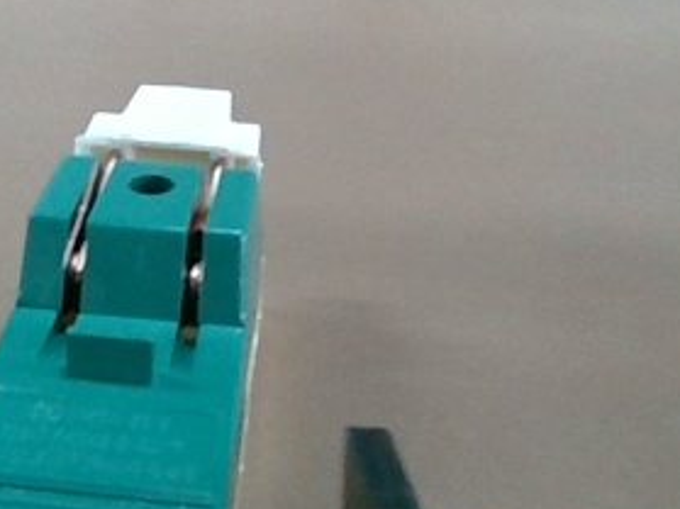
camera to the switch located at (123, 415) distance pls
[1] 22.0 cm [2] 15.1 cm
[2] 15.1 cm
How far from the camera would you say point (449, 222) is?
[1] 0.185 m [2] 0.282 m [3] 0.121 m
[2] 0.282 m
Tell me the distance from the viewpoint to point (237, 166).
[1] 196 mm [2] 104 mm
[1] 196 mm
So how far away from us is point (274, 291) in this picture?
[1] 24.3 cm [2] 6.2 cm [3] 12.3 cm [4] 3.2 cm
[1] 24.3 cm
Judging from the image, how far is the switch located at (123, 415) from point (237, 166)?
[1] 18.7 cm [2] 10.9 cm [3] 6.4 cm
[3] 6.4 cm
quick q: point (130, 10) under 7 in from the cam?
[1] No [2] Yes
[1] No
